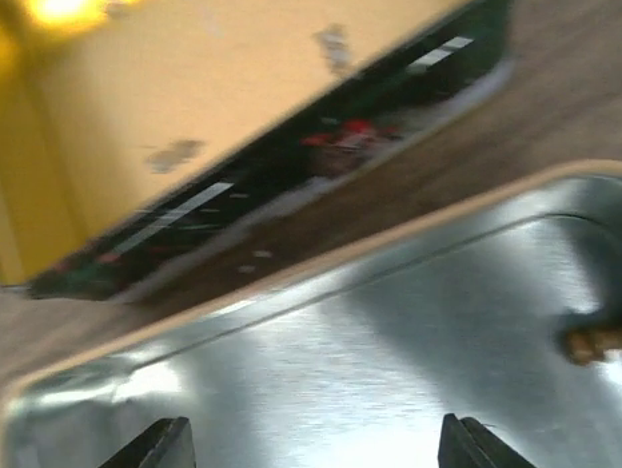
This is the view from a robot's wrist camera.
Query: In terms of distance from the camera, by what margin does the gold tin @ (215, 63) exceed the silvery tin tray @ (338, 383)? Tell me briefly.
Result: The gold tin @ (215, 63) is farther by 3.8 cm.
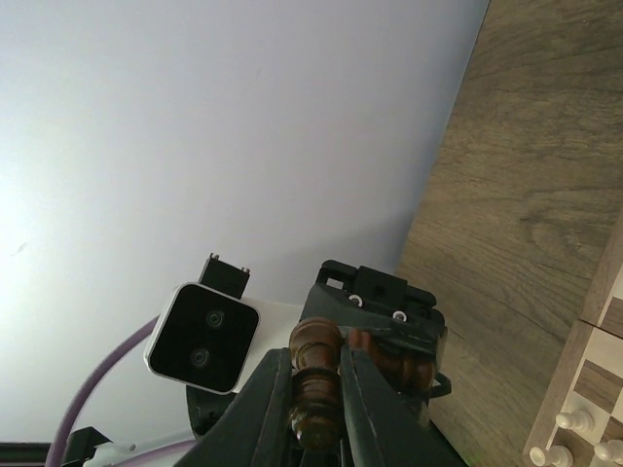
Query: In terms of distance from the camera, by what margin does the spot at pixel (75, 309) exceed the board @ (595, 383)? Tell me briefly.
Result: The spot at pixel (75, 309) is farther by 28.3 cm.
